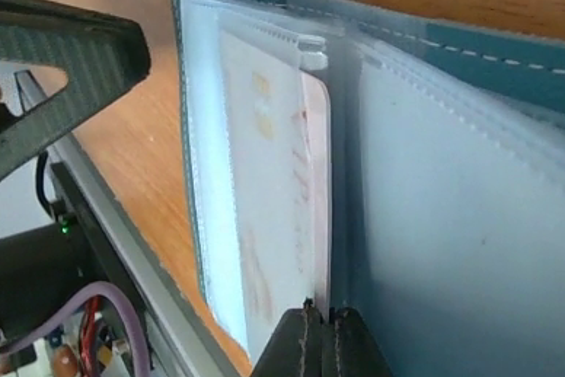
Q: lateral offset of the card holder located at (556, 310) from the end effector's fingertips. Reply in plain English.
Answer: Around 2.7 centimetres to the right.
